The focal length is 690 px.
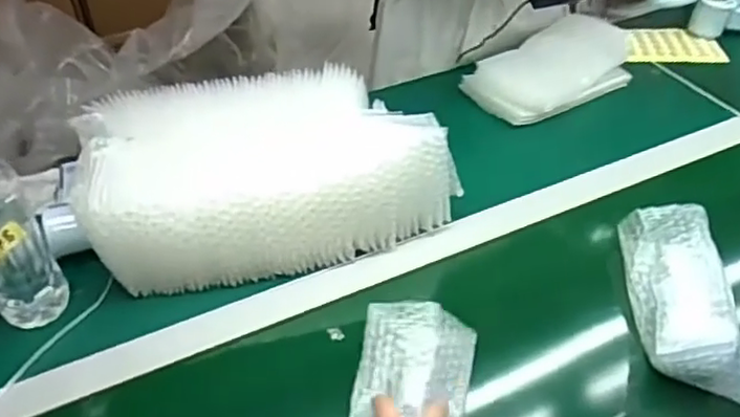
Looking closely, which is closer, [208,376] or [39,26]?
[208,376]

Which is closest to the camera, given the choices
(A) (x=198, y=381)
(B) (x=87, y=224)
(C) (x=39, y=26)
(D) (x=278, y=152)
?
(B) (x=87, y=224)

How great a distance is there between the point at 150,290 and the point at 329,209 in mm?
205

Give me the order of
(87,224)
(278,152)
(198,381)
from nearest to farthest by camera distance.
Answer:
1. (87,224)
2. (278,152)
3. (198,381)

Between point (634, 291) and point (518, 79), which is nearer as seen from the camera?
point (634, 291)

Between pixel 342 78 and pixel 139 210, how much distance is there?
28.7 centimetres

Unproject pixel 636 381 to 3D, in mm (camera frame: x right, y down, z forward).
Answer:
(261, 170, 674)

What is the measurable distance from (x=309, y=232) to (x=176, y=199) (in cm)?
13.5

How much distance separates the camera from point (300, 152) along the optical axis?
0.727 m

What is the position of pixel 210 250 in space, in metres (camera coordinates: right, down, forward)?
(-0.160, 0.043, 0.691)

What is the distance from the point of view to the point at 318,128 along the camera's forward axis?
2.497 ft

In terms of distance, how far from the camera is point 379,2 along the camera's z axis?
1.071 m

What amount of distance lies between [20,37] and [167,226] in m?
1.005

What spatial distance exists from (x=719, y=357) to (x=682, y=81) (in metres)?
0.545

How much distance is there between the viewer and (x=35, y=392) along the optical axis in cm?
63.3

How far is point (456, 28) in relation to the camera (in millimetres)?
1015

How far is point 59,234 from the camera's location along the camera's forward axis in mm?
760

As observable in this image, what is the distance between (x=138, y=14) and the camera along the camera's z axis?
6.139 ft

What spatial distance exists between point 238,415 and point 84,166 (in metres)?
0.413

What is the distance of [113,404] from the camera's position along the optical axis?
0.823 meters

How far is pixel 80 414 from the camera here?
31.18 inches

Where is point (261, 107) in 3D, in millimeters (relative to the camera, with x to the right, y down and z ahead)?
(-123, -115, 781)

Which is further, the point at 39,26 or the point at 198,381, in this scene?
the point at 39,26
